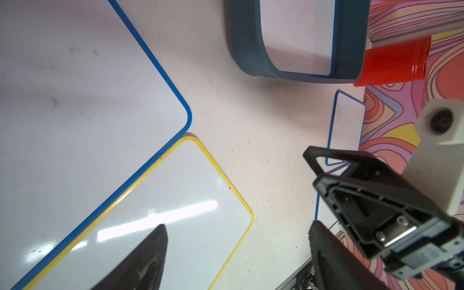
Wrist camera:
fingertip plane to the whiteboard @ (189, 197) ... 103 mm.
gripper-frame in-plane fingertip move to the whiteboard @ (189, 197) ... Left 58 mm; down 74 mm.
